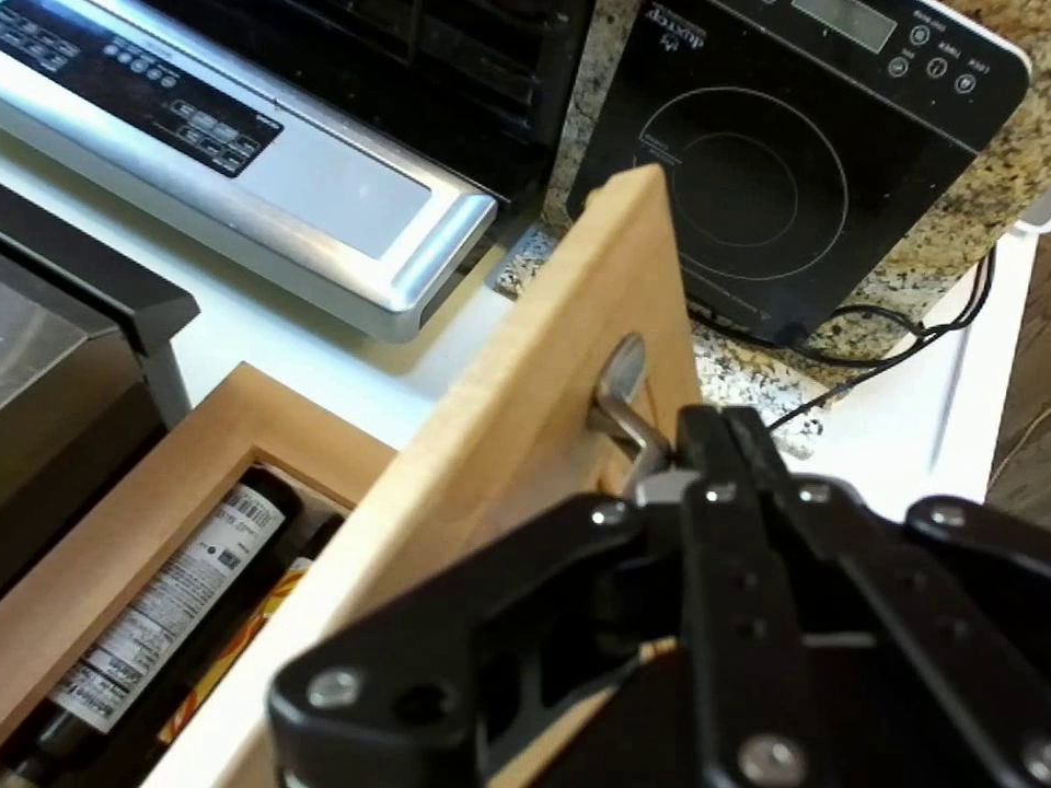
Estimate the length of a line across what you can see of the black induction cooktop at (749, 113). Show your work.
Actual size: about 28.8 cm
Edges: (627, 43), (923, 213)
Apparent size = sqrt((923 - 627)^2 + (213 - 43)^2) = 341 px
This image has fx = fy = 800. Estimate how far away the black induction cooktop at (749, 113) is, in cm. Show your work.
Depth = focal length * actual size / apparent size = 800 * 28.8 / 341 = 67.6 cm
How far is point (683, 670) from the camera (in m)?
0.09
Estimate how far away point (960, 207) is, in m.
0.72
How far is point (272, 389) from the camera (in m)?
0.47
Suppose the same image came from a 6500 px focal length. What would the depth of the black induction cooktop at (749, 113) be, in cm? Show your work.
Depth = focal length * actual size / apparent size = 6500 * 28.8 / 341 = 549.0 cm
